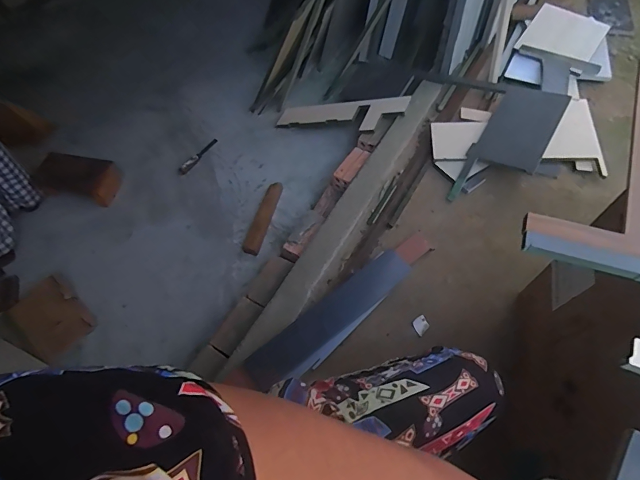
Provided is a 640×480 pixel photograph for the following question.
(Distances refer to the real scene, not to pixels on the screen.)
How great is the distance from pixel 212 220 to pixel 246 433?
1.415 meters

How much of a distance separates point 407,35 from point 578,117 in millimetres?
965

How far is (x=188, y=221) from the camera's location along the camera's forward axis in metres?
1.559

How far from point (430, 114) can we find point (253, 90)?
3.259 feet

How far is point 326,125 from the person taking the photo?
5.471 ft

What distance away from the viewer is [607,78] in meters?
1.566

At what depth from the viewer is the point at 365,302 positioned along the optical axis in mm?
1115

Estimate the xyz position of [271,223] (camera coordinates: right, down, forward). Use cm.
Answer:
(-19.4, -6.5, 153.2)

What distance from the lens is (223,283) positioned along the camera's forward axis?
1403 mm

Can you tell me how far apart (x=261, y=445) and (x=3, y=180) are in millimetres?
1812

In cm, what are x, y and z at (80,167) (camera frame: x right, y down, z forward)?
(-99.0, -29.8, 158.7)

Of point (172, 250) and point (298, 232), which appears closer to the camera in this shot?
point (298, 232)

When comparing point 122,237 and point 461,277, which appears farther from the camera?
point 122,237

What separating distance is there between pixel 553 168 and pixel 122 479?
1.536m

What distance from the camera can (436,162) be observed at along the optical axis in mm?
1385

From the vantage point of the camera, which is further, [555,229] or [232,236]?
[232,236]

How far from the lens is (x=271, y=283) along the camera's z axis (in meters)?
1.205

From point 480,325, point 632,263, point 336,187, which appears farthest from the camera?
point 336,187

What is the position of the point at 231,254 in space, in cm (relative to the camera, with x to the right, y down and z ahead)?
(-33.7, 5.6, 145.7)

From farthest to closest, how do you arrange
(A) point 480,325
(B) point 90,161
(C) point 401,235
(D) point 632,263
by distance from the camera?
(B) point 90,161 → (C) point 401,235 → (A) point 480,325 → (D) point 632,263

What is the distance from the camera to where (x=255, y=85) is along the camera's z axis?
2.037 meters

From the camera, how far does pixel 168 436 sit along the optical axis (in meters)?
0.164

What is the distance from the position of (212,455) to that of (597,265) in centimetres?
55.9
